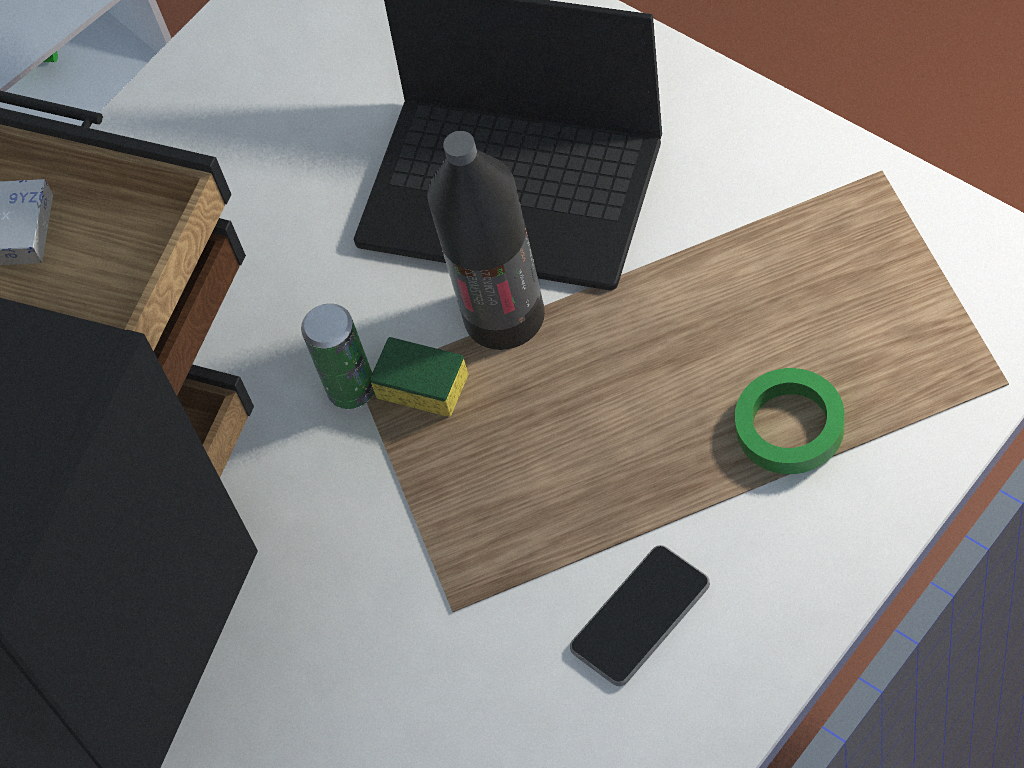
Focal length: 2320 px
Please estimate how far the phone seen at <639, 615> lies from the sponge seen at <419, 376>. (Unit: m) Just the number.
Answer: 0.35
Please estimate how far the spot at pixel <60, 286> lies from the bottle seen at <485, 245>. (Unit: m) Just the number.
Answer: 0.42
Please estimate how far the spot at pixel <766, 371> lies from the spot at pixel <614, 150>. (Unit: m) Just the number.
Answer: 0.32
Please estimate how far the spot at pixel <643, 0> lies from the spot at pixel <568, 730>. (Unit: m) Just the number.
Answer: 1.63
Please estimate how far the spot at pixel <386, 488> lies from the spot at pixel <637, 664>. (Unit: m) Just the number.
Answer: 0.33
